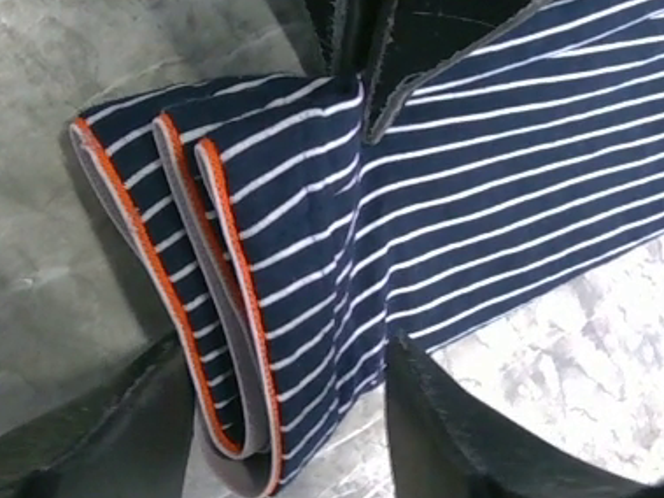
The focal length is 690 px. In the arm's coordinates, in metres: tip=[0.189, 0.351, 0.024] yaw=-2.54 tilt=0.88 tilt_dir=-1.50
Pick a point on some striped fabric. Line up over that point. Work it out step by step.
Striped fabric: pixel (659, 92)
Spot straight below the gripper: (288, 350)
Gap right in the image: about 0.128 m
Gap up in the image: about 0.061 m
Image right, in the arm's axes = (cos(yaw), sin(yaw)) = (cos(-2.54), sin(-2.54)) = (-0.824, -0.566)
Image up, in the arm's axes = (-sin(yaw), cos(yaw)) = (0.566, -0.824)
Move = gap right * image right + gap up * image up = 0.128 * (-0.824, -0.566) + 0.061 * (0.566, -0.824) = (-0.071, -0.123) m
Goal = tip + move = (0.189, 0.351) + (-0.071, -0.123) = (0.118, 0.228) m
Length of the move = sqrt((-0.071)^2 + (-0.123)^2) = 0.142 m
Lined up already (within 0.02 m)? 0.142 >= 0.02, so no
